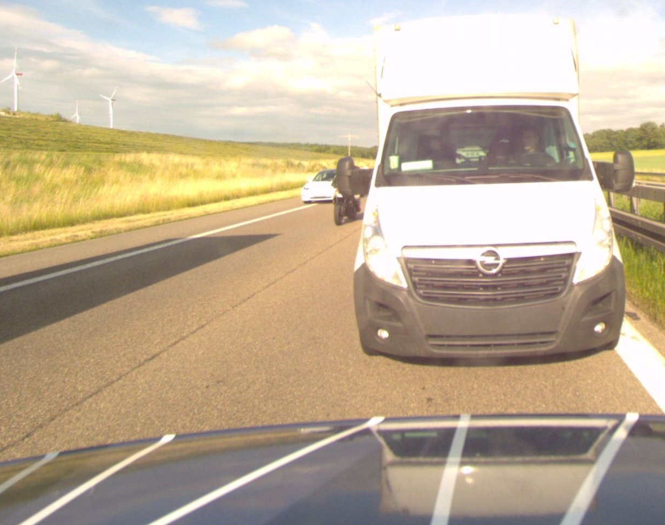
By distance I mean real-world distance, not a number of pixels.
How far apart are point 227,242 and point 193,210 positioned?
441 inches

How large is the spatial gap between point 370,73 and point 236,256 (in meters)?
5.80

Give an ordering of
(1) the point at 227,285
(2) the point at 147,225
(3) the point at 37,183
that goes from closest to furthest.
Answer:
(1) the point at 227,285, (2) the point at 147,225, (3) the point at 37,183

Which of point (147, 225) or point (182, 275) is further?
point (147, 225)

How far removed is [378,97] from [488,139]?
132cm

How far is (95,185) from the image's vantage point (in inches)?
1308

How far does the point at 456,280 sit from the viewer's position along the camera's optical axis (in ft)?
10.4

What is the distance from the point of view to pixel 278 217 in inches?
686

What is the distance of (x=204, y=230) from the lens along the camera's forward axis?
15.2 meters

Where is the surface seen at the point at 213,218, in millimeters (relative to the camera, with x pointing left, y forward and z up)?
(3815, 18757, 1605)

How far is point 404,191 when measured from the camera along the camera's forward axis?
399 centimetres

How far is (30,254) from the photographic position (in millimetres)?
12970

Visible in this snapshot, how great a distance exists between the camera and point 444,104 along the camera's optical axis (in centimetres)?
412

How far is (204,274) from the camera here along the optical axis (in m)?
8.86

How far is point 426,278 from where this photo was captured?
10.8 feet

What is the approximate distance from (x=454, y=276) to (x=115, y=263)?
8.76m

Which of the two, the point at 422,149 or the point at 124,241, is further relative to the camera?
the point at 124,241

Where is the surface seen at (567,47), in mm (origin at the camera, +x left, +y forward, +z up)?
(-2571, 4765, 2346)

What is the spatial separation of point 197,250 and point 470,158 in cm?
763

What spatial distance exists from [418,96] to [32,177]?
3024 centimetres

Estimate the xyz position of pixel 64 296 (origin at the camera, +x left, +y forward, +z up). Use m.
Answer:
(3.46, 8.25, -0.36)

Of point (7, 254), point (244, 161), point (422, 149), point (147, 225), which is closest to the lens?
point (422, 149)

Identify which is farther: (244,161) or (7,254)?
(244,161)
